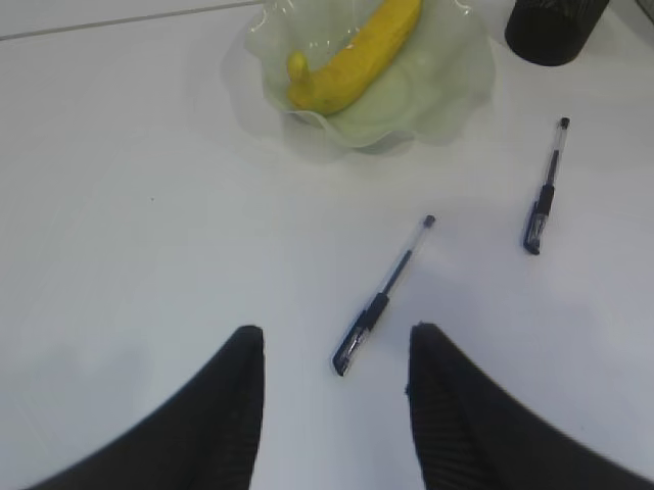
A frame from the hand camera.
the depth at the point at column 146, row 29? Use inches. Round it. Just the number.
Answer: 21
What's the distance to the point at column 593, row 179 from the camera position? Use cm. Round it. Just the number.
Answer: 44
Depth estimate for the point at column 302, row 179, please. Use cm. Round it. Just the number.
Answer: 44
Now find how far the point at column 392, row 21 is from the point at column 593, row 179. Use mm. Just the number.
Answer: 227
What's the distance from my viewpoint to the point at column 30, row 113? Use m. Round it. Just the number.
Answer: 0.47
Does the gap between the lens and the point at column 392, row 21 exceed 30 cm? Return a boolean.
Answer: true
